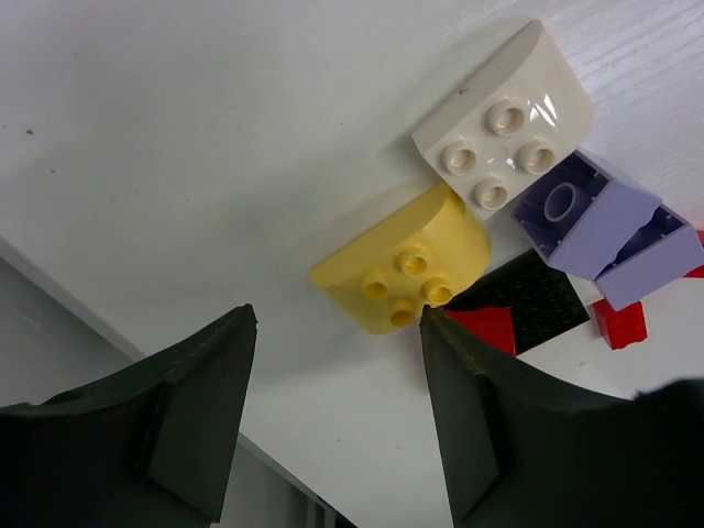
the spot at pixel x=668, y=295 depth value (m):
0.185
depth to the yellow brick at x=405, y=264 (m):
0.141
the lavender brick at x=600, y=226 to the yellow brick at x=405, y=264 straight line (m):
0.059
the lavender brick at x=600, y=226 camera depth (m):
0.126
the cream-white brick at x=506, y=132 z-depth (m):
0.120
